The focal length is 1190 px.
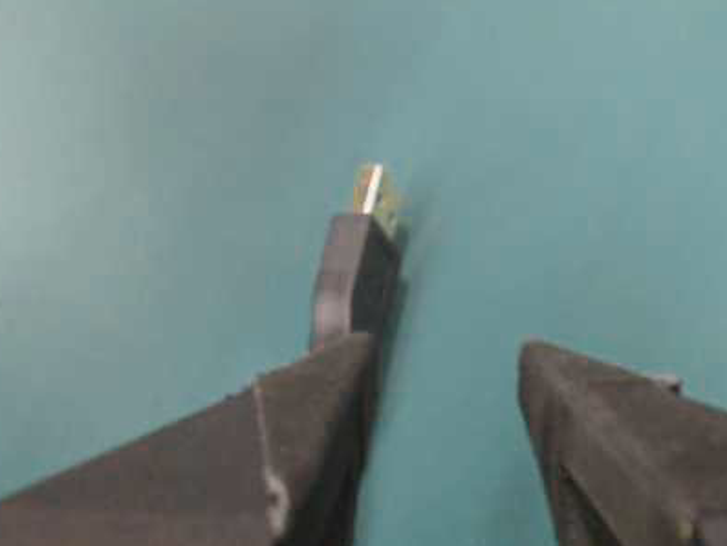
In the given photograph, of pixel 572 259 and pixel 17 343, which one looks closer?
pixel 17 343

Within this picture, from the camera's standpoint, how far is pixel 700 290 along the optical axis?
0.792 ft

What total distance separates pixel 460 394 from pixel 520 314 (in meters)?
0.02

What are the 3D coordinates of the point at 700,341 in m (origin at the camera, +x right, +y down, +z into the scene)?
(0.068, 0.014, 0.236)

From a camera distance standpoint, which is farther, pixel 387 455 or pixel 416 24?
pixel 416 24

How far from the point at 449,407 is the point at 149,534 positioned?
0.485ft

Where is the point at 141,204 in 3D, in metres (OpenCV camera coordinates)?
(-0.042, -0.013, 0.227)

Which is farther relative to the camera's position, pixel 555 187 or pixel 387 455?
pixel 555 187

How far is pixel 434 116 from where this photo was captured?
0.25 metres

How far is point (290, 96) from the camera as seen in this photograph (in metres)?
0.24

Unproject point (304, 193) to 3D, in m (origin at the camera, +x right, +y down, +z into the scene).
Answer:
(-0.011, -0.016, 0.234)

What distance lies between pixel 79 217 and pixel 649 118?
123mm

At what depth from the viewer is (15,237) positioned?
8.60 inches

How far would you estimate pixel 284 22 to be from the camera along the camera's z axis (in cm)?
25.4

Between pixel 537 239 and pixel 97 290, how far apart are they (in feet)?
0.28

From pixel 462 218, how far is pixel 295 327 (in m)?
0.04

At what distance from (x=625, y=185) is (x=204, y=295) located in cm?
9.2

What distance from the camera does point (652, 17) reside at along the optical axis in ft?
0.90

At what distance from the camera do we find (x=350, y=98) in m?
0.25

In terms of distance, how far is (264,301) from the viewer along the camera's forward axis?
0.726ft

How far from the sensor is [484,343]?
227 millimetres
